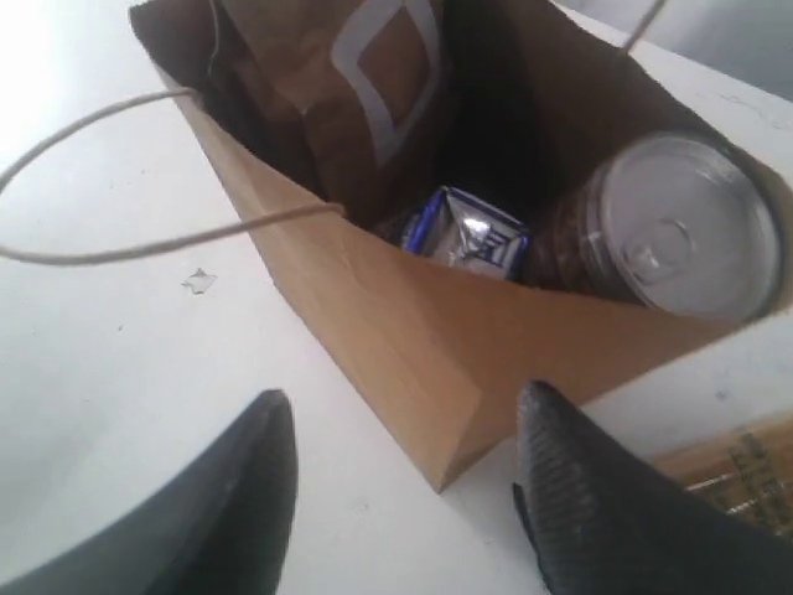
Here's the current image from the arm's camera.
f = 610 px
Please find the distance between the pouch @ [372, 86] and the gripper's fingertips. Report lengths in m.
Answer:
Approximately 0.170 meters.
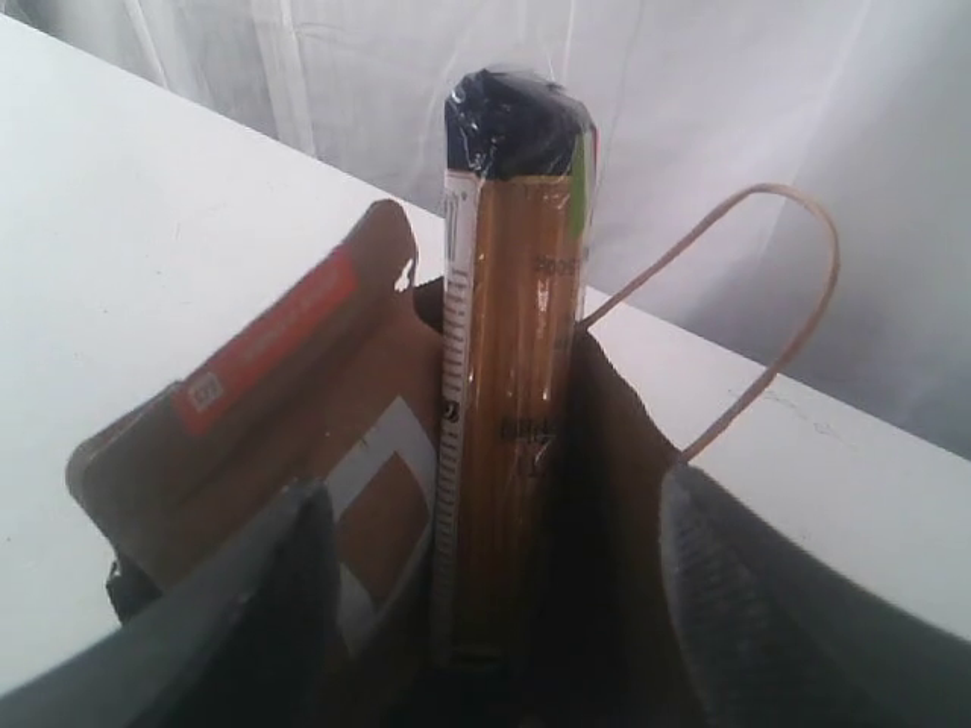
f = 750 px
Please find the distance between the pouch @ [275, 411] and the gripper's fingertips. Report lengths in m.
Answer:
Approximately 0.103 meters.
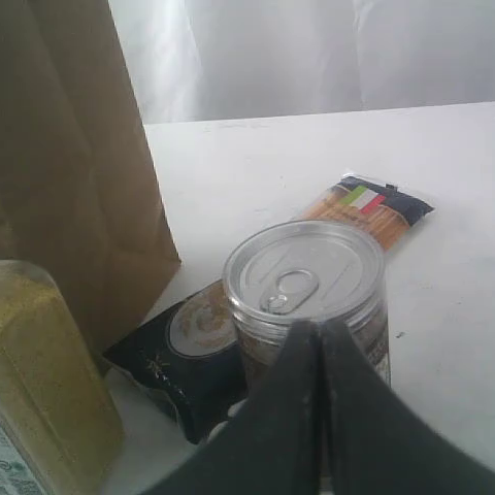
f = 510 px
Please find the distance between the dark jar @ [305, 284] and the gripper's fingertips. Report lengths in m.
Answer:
Approximately 0.110 meters.
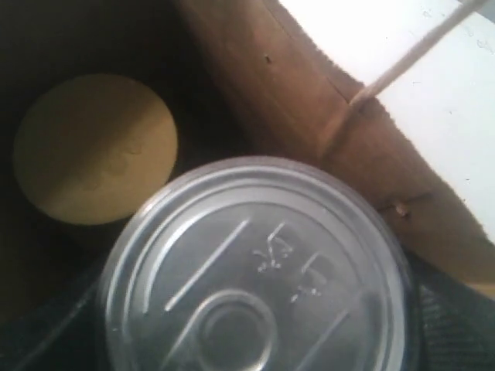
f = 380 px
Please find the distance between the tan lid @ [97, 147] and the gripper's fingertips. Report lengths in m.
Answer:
Approximately 0.131 meters.
